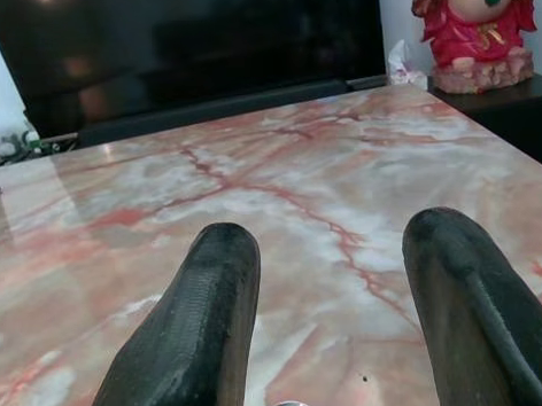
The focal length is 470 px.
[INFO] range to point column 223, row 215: 43.8 centimeters
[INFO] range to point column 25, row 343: 32.0 centimeters
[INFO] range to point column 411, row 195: 39.1 centimeters
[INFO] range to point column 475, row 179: 39.2 centimeters
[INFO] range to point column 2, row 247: 48.9 centimeters
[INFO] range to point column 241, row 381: 8.4 centimeters
